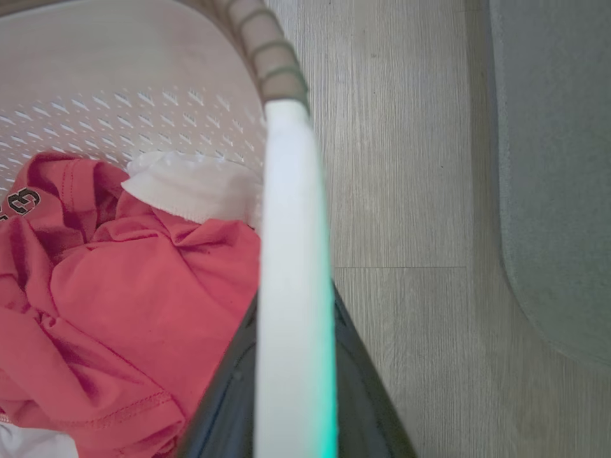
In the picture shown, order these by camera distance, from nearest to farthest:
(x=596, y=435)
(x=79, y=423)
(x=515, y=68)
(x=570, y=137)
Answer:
1. (x=79, y=423)
2. (x=570, y=137)
3. (x=515, y=68)
4. (x=596, y=435)

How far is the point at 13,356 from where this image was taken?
0.490 feet

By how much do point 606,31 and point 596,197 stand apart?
0.078 meters

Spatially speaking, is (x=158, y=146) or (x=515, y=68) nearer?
(x=158, y=146)

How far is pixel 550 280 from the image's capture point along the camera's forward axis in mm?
198

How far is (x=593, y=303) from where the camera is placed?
0.170 metres

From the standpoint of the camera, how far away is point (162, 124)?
0.547 ft

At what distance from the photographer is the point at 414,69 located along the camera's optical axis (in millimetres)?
373

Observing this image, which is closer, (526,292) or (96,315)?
(96,315)

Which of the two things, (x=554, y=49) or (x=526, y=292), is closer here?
(x=554, y=49)

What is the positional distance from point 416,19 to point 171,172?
36.3cm

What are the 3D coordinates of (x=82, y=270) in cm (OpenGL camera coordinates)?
(-12.5, -2.3, -17.0)

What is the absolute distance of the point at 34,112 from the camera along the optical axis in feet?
0.535

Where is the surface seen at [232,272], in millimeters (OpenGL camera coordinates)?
(-40, -24, -173)

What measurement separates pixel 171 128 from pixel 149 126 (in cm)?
1.3

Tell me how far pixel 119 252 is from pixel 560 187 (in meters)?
0.253

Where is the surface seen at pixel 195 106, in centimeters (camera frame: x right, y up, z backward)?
(-5.4, 6.1, -15.3)

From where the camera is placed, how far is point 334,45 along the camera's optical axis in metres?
0.393

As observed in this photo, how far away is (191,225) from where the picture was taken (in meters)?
0.183

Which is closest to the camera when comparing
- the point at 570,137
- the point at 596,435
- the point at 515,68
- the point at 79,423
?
the point at 79,423

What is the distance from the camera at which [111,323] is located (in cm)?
16.5

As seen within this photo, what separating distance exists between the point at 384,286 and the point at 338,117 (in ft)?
0.677

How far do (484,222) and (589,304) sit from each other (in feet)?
0.598
